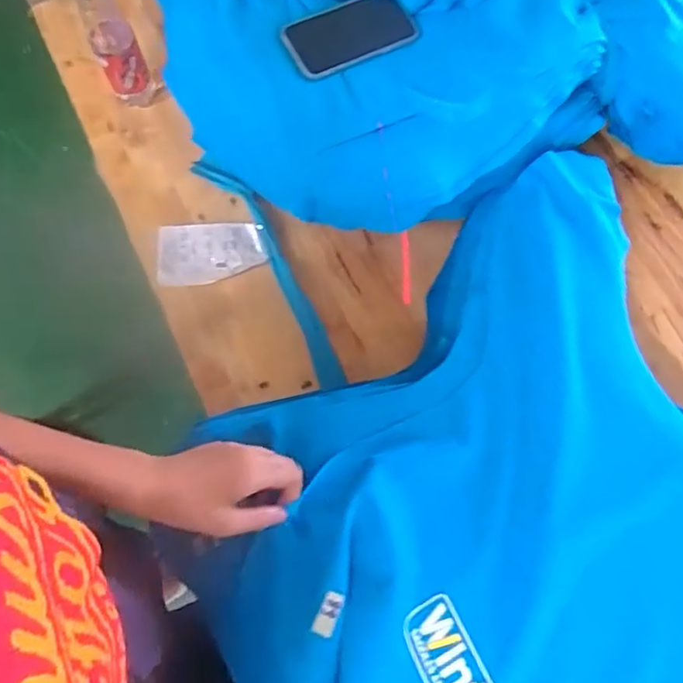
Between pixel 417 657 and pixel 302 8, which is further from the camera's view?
pixel 302 8

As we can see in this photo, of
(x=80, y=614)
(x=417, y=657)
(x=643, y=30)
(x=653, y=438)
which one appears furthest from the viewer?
(x=643, y=30)

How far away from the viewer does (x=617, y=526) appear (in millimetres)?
546

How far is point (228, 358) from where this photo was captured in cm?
67.4

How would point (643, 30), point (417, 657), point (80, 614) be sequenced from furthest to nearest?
point (643, 30) > point (417, 657) > point (80, 614)

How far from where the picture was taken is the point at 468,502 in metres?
0.546

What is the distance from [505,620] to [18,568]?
39.8 cm

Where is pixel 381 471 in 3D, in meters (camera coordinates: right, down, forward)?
(0.037, 0.117, 0.546)

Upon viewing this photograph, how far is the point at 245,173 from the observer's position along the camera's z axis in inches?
26.66

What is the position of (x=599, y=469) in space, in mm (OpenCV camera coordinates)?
(245, 118, 557)

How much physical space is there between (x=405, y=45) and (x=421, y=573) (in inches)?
21.04

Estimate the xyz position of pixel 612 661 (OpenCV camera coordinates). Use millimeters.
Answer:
(229, 266, 517)

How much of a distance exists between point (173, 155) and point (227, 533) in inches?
19.62

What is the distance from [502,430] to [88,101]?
0.700 m

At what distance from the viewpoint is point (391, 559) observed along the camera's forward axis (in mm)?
529

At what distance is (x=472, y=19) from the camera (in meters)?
0.588

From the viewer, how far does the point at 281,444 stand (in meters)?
0.560

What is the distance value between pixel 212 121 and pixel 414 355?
14.86 inches

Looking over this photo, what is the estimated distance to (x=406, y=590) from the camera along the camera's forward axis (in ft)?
1.724

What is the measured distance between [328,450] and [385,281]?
24.4cm

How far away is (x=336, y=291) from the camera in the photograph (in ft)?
2.340

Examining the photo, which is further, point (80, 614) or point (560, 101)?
point (560, 101)

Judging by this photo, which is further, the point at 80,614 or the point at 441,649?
the point at 441,649
